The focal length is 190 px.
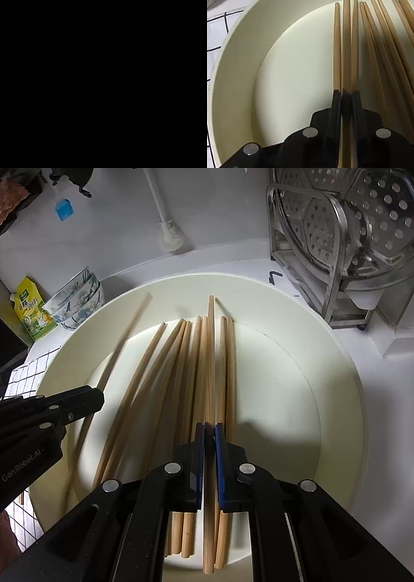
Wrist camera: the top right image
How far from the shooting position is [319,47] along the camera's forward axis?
191 millimetres

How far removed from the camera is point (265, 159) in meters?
0.080

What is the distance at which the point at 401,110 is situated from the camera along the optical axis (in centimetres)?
16.0

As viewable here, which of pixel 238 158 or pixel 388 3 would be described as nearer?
pixel 238 158

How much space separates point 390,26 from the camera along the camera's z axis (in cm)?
18.7

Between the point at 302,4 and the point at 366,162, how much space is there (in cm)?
16.4

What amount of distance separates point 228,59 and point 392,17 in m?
0.177

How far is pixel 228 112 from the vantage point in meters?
0.139

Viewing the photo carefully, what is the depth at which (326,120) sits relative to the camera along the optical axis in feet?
0.316

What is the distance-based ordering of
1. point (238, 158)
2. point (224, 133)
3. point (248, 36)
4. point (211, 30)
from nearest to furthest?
point (238, 158), point (224, 133), point (248, 36), point (211, 30)

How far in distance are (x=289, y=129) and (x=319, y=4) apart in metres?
0.136

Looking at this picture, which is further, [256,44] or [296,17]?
[296,17]

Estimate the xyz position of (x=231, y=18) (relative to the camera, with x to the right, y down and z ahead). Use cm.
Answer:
(-10.5, -7.8, 21.9)

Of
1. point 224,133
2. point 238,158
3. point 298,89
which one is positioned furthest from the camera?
point 298,89

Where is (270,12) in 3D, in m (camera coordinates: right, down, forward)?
(-0.039, -0.063, 0.163)

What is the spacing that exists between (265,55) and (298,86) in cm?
4.6

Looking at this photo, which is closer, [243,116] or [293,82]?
[243,116]

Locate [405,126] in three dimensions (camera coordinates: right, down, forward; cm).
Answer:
(8.5, 4.2, 15.6)

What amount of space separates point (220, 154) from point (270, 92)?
0.083 m

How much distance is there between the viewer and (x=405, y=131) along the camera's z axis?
0.155m

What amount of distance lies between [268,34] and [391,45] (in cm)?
12.4

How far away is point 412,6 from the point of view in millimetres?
198

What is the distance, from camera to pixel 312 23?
0.199 meters
